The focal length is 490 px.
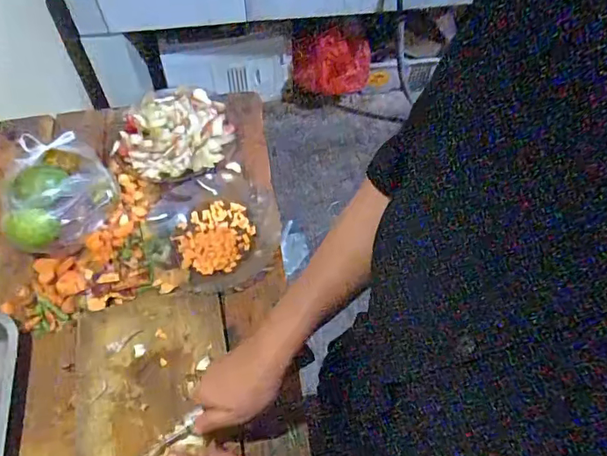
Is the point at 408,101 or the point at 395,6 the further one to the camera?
the point at 408,101

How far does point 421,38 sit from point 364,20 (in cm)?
22.1

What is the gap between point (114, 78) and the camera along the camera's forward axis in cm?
165.7

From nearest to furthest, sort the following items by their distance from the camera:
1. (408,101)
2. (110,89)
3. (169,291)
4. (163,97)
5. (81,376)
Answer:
1. (81,376)
2. (169,291)
3. (163,97)
4. (110,89)
5. (408,101)

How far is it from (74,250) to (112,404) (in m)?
0.229

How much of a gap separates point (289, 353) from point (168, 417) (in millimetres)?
191

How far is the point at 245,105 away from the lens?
0.805 metres

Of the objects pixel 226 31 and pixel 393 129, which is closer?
pixel 226 31

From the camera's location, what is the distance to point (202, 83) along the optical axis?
170.7 cm

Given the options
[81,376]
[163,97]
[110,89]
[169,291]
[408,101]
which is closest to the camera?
[81,376]

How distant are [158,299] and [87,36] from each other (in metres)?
1.161

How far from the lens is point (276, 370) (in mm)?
450

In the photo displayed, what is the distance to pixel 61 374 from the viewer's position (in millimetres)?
585

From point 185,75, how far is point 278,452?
1.411 meters

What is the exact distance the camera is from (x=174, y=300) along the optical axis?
24.51 inches

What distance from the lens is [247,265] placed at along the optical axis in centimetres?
65.5

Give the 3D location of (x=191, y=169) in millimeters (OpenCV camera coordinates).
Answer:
(-166, -87, 718)

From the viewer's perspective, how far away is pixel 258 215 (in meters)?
0.694

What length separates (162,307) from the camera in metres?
0.619

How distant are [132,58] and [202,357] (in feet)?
4.184

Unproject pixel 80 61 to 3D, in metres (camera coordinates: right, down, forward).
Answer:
(-0.747, -0.558, 1.613)

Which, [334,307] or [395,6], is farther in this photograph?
[395,6]

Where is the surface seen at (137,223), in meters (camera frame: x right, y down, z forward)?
(-0.237, -0.006, 0.692)
